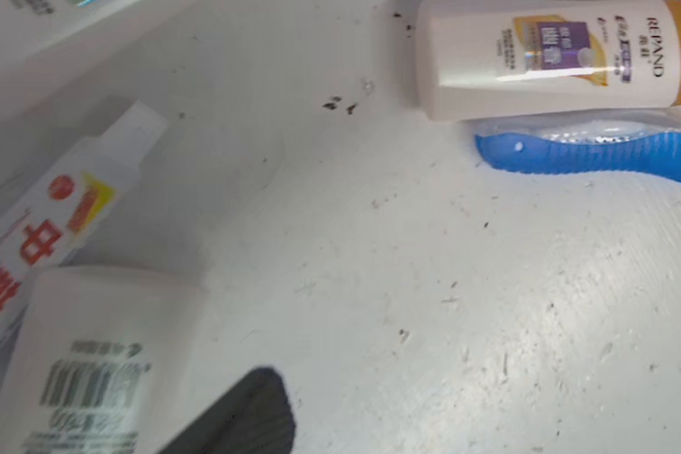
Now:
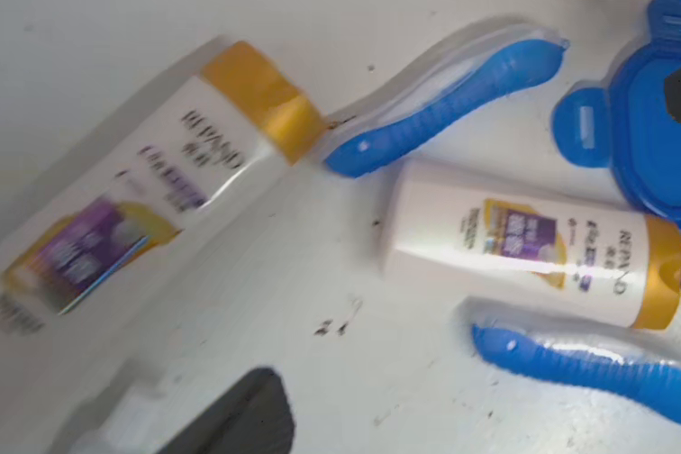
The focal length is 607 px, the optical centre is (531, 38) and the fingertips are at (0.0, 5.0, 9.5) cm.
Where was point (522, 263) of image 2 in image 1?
[559, 71]
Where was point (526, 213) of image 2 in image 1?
[556, 22]
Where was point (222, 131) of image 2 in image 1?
out of view
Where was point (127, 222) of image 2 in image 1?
out of view
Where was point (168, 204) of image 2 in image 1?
out of view
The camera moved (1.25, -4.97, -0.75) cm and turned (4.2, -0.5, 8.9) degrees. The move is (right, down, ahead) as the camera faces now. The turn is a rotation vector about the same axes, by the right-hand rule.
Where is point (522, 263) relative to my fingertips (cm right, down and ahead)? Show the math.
In image 1: (559, 71)
Lens distortion: small, but non-square pixels can throw off triangulation
Depth by eye ≈ 22.2 cm
Right of the camera ≈ -0.3 cm
Down from the camera ≈ 7.7 cm
From the fingertips = (right, down, depth) − fingertips = (-0.3, 7.7, 22.2) − (0.0, 5.0, 9.5) = (-0.3, 2.7, 12.7) cm
Between the fingers? no
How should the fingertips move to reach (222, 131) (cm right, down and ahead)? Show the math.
In image 1: out of view, so can't triangulate
Depth by eye ≈ 19.3 cm
Right of the camera ≈ -9.9 cm
Down from the camera ≈ 2.8 cm
From the fingertips = (right, down, depth) − fingertips = (-9.9, 2.8, 19.3) − (0.0, 5.0, 9.5) = (-9.9, -2.2, 9.8) cm
Between the fingers? no
